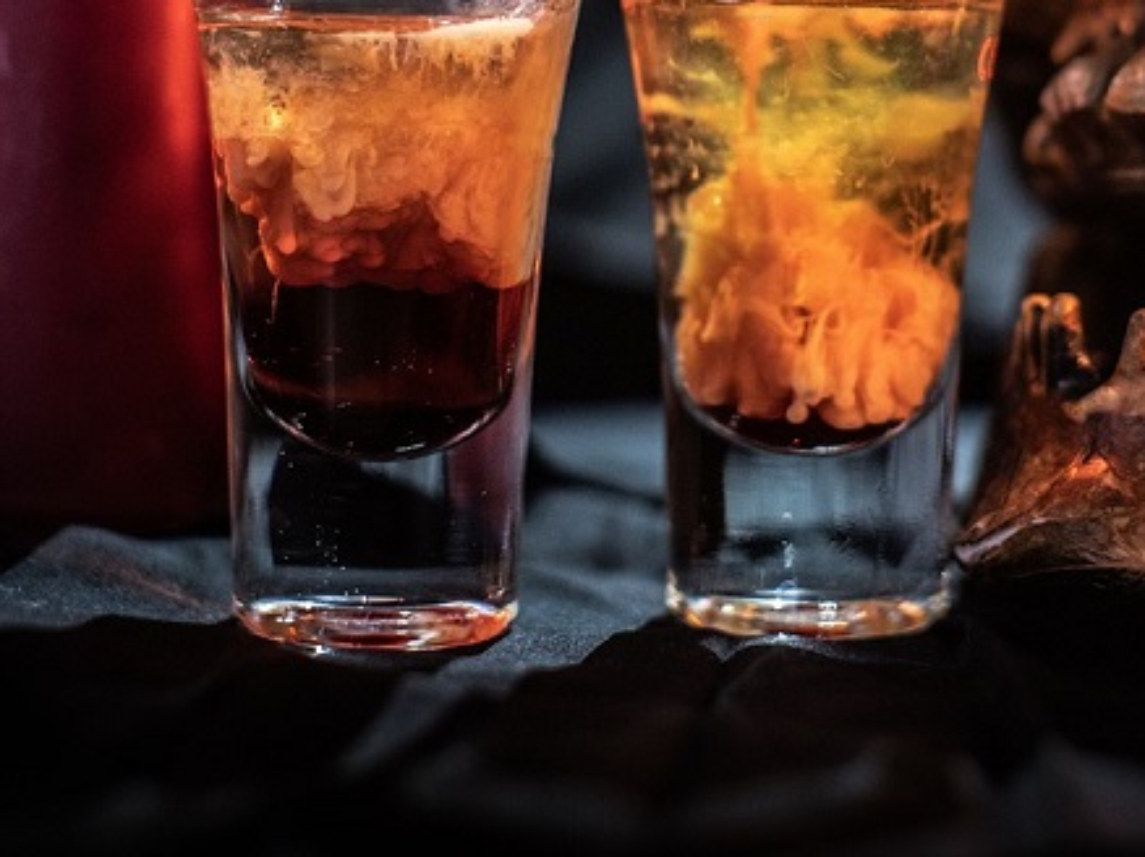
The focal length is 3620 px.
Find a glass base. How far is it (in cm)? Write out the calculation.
Position in the image: (809, 615)
Edges: (667, 610), (950, 610)
Apparent size = 950 - 667 = 283 px
Real size: about 3.4 cm
Distance from the camera = focal length * real size / apparent size = 3620 * 3.4 / 283 = 43.5 cm
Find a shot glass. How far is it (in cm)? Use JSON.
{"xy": [382, 233], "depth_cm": 42.6}
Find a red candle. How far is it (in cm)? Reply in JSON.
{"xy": [71, 95], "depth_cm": 47.9}
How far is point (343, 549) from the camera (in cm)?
43.5
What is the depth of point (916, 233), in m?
0.437
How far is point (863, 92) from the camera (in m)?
0.432
